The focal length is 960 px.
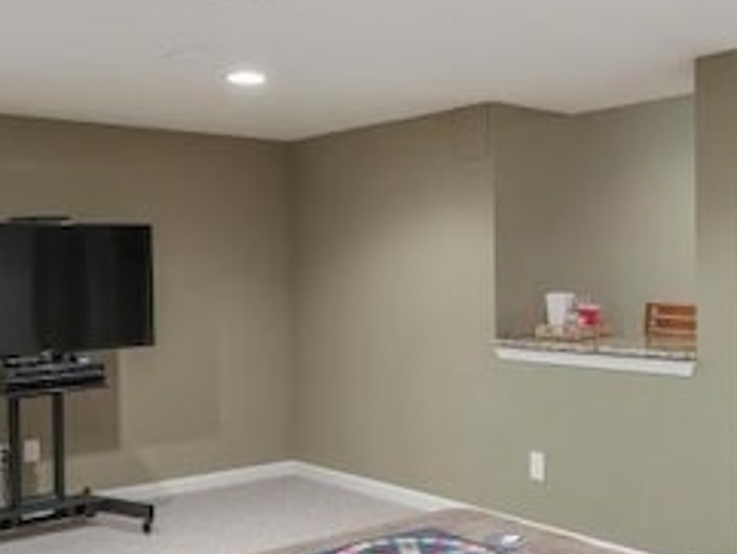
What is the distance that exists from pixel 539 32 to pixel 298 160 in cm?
307

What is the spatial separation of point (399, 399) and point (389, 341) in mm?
337

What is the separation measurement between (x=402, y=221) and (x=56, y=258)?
1827 mm

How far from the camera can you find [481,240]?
194 inches

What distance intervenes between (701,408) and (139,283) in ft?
9.75

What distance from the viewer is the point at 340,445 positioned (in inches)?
234

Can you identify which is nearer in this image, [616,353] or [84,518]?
[616,353]

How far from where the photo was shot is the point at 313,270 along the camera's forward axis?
6133mm

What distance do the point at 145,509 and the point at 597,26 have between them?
10.9ft

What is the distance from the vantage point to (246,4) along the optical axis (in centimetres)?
307

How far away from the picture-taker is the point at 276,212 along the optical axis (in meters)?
6.25

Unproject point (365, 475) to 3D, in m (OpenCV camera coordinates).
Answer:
(0.00, 1.18, 5.73)

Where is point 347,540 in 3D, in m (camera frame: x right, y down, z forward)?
(-0.06, 0.81, 2.97)

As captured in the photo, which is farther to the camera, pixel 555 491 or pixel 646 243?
pixel 646 243

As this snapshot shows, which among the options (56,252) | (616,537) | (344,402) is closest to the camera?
(616,537)

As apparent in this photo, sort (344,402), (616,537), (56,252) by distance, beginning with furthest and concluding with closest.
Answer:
(344,402)
(56,252)
(616,537)

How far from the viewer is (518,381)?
15.4ft

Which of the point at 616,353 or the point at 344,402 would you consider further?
the point at 344,402

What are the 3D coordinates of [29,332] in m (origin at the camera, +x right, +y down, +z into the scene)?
(-1.65, 0.27, 4.88)

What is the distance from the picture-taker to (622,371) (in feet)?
13.6

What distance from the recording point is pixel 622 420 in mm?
4156

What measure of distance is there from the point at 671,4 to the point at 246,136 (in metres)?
3.49

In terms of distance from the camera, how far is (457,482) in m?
5.08
